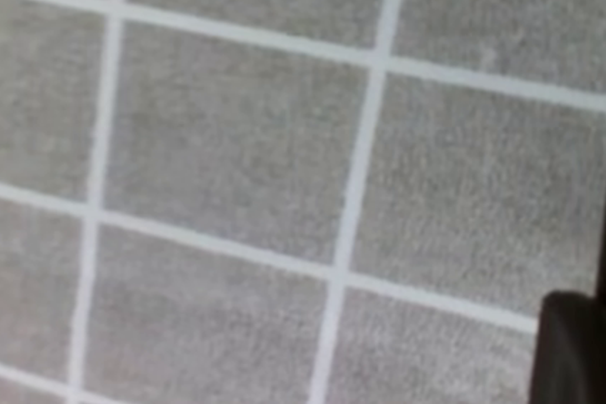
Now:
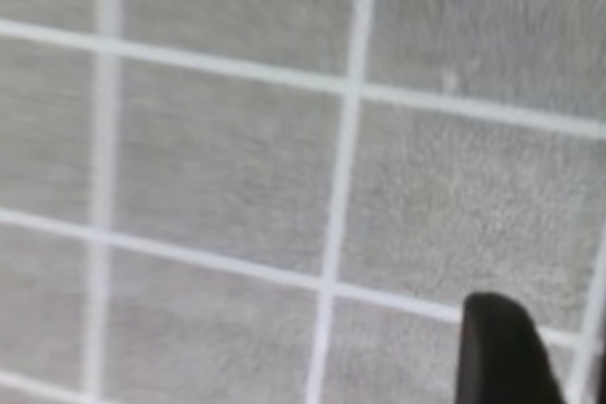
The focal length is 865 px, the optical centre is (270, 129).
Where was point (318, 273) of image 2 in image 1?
[330, 261]
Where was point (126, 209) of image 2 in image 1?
[122, 185]
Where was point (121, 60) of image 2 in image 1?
[130, 25]
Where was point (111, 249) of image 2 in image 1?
[104, 227]
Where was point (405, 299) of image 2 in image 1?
[422, 292]
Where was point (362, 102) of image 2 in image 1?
[389, 76]
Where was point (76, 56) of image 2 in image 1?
[81, 19]
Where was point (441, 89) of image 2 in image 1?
[477, 64]
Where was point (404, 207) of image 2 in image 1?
[427, 194]
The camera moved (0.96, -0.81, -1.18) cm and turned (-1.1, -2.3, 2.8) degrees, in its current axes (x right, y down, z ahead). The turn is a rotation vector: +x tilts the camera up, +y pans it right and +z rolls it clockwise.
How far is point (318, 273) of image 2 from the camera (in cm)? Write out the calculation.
Match in image 1: (330, 261)
Lens distortion: small
Without the rotation = (330, 261) rotated by (1.1, 2.3, -2.8) degrees = (371, 241)
Shift in x = 371 - 318 = 53 px
Pixels from centre = 371 - 270 = 101 px
Depth = (focal length * move right - pixels from centre * move ahead) / shift = (865 * 0.96 - 101 * (-1.18)) / 53 = (830.4 - (-119.18)) / 53 = 949.58 / 53 = 17.9 cm
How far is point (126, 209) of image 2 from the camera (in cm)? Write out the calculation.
Match in image 1: (122, 185)
Lens distortion: small
Without the rotation = (122, 185) rotated by (1.1, 2.3, -2.8) degrees = (160, 174)
Shift in y = 174 - 209 = -35 px
Pixels from centre = 174 - 129 = 45 px
Depth = (focal length * move down - pixels from centre * move ahead) / shift = (865 * (-0.81) - 45 * (-1.18)) / (-35) = (-700.65 - (-53.1)) / (-35) = -647.55 / (-35) = 18.5 cm
